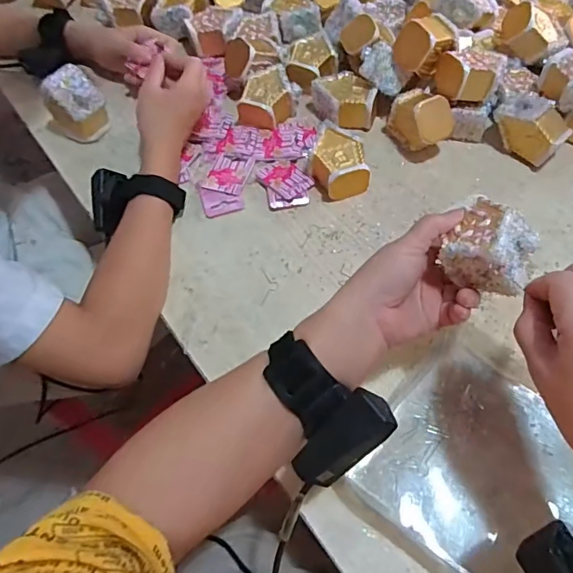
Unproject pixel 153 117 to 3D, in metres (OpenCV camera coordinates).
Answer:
(-0.141, -0.190, 0.542)

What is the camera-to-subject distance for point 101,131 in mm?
644

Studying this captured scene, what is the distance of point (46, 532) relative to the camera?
0.298 metres

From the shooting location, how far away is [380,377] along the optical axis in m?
0.452

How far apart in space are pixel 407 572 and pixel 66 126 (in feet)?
2.008

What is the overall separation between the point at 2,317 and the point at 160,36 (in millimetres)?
406

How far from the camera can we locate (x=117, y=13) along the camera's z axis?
2.326 ft

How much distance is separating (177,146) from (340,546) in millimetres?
429

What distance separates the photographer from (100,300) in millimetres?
484

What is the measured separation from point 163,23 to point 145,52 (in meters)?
0.112

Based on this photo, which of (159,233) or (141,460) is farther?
(159,233)

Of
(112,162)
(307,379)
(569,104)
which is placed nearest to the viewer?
(307,379)

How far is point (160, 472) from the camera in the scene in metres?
0.348

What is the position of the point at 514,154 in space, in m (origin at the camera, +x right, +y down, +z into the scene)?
(0.285, -0.166, 0.551)

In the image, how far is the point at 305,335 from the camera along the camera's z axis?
35.1 cm

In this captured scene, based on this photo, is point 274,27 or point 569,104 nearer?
point 569,104

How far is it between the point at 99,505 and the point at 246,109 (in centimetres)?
45.3

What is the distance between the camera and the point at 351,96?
58.0 centimetres

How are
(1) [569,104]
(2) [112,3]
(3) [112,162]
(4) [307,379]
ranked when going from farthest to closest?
(2) [112,3], (3) [112,162], (1) [569,104], (4) [307,379]

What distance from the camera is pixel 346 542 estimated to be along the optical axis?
40.8 centimetres

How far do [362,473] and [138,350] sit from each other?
0.237 m

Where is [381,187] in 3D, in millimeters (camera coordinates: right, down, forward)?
(115, -120, 552)
